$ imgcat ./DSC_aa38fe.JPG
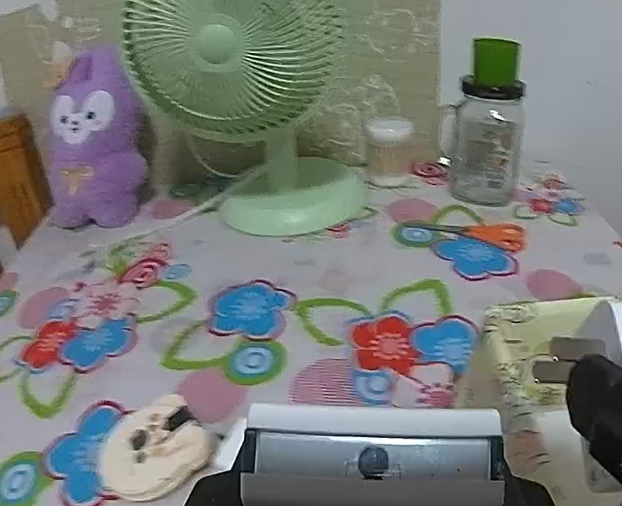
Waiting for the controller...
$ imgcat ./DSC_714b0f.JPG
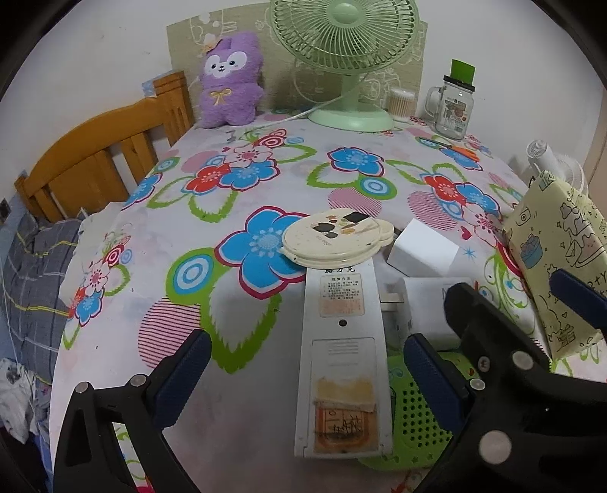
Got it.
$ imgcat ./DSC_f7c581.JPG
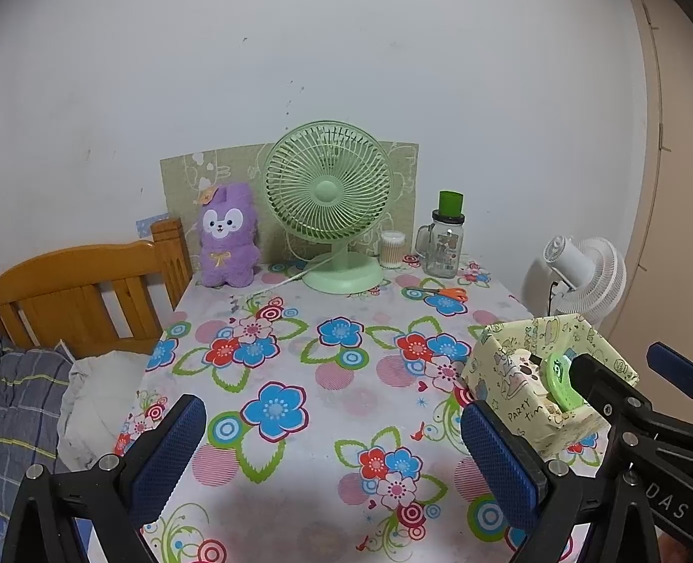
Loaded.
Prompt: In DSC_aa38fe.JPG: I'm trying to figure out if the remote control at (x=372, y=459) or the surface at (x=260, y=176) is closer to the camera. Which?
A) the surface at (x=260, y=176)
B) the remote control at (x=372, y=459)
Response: B

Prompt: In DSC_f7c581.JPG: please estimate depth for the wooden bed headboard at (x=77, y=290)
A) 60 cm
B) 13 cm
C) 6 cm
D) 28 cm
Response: A

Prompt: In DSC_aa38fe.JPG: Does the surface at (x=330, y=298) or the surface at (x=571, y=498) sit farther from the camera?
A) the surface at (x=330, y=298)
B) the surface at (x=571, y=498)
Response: A

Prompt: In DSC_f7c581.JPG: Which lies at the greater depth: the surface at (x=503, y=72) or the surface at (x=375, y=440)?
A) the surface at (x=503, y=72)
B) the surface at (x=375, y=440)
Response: A

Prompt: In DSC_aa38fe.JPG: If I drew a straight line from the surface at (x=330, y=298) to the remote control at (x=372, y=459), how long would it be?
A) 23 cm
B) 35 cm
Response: B

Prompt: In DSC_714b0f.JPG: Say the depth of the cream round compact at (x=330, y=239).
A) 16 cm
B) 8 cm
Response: A

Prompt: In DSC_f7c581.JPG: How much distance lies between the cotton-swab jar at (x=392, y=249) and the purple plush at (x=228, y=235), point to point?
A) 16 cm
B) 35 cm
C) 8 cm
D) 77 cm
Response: B

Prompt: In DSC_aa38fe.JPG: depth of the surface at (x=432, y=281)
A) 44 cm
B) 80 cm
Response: A

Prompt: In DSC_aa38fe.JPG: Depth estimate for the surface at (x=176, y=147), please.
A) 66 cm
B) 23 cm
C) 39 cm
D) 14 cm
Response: A

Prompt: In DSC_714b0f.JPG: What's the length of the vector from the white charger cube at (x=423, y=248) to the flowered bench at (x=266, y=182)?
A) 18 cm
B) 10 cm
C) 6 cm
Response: A

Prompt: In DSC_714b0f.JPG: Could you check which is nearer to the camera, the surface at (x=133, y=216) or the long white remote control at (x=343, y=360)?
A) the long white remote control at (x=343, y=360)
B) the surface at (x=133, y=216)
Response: A

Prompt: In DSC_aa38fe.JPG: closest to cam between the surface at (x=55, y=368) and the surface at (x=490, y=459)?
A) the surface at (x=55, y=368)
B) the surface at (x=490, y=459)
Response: B

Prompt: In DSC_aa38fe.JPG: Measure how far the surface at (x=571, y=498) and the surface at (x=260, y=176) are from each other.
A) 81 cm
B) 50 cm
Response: B

